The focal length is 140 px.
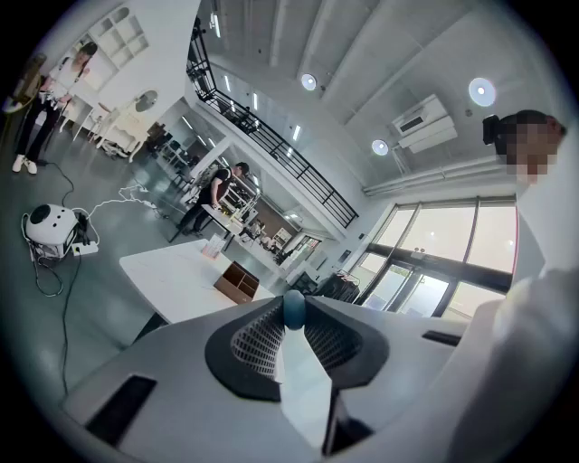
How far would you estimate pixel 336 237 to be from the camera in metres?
4.653

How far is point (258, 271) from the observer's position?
11.865ft

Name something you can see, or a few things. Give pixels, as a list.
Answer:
- box (236,282)

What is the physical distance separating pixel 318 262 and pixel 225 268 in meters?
4.222

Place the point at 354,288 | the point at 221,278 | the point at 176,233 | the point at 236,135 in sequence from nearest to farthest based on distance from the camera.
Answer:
1. the point at 221,278
2. the point at 176,233
3. the point at 354,288
4. the point at 236,135

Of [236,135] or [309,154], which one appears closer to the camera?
[236,135]

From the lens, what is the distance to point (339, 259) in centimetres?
406.0

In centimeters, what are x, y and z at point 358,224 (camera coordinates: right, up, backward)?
(234.4, 19.3, -451.1)

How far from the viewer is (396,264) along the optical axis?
2.663 meters

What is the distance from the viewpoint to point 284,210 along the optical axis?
661.8cm

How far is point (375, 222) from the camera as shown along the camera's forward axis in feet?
12.626

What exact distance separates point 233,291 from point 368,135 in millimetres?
5787

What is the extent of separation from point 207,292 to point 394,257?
3.617m

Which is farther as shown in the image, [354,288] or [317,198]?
[317,198]

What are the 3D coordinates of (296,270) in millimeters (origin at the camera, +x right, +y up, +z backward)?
(161, -1420, -4655)

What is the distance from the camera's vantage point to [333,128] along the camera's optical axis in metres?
4.551

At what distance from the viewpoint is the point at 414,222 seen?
296.7cm

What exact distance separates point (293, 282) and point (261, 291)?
3719 millimetres
